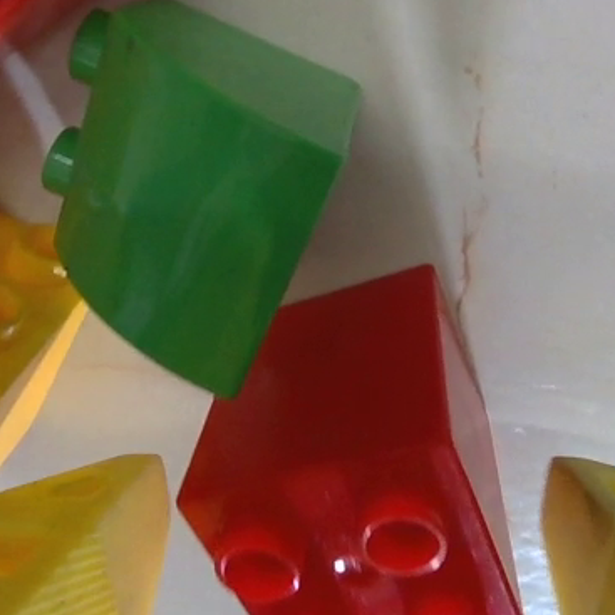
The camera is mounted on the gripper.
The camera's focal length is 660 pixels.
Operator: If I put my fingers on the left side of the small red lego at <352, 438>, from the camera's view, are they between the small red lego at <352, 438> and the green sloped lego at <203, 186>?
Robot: yes
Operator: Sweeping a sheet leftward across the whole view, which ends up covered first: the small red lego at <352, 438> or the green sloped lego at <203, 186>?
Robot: the small red lego
